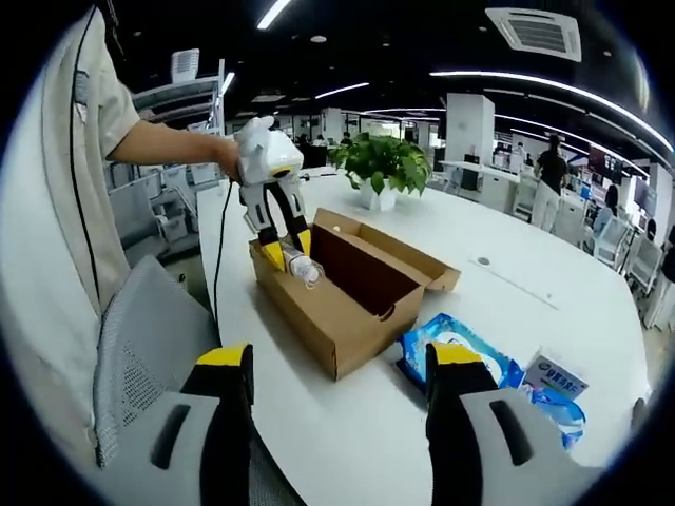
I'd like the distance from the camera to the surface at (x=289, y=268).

roughly 11.5 inches

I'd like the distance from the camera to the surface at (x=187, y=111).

roughly 88.8 inches

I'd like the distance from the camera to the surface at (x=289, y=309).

roughly 12.1 inches

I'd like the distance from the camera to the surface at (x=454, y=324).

roughly 11.3 inches

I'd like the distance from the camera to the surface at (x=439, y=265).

roughly 16.6 inches

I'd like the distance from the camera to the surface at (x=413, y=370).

roughly 9.0 inches

